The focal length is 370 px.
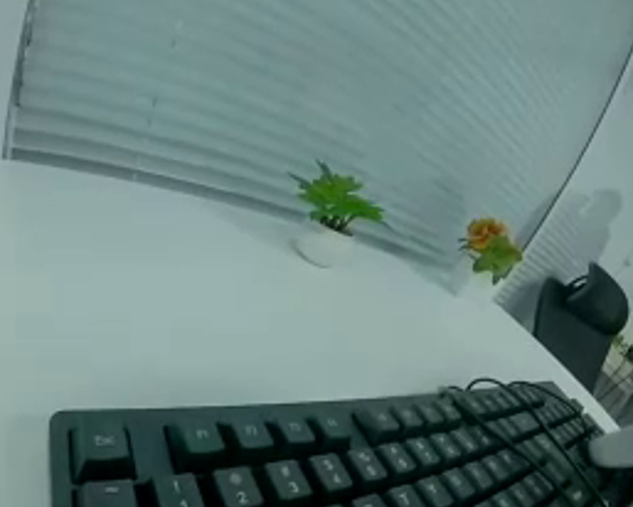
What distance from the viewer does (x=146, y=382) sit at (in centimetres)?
15.8

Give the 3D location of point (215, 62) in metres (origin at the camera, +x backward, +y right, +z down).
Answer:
(-0.408, -0.103, -0.221)

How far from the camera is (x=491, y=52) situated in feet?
1.99

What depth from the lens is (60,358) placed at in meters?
0.14

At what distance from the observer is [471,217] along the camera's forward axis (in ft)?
2.62

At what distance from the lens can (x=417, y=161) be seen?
25.23 inches

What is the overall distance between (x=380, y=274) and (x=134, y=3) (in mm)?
430

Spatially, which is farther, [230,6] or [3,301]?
[230,6]

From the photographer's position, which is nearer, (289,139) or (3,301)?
(3,301)

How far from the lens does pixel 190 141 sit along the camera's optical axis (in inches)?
17.14

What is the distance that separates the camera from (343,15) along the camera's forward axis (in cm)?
46.0

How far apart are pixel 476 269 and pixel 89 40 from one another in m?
0.60

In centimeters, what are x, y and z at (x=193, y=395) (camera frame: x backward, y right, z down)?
(-16.7, -6.0, 7.0)

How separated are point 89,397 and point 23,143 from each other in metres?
0.34

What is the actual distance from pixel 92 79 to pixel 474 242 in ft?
1.92

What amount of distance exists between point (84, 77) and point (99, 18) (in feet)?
0.21

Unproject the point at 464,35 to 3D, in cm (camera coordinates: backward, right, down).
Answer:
(-56.4, 23.4, -33.5)

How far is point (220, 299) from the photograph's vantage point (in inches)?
10.19

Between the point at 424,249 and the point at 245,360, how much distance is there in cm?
62.0

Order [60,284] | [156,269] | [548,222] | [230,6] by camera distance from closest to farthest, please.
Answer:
[60,284] < [156,269] < [230,6] < [548,222]

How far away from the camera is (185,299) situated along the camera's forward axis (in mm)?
237

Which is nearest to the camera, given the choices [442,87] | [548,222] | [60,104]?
[60,104]
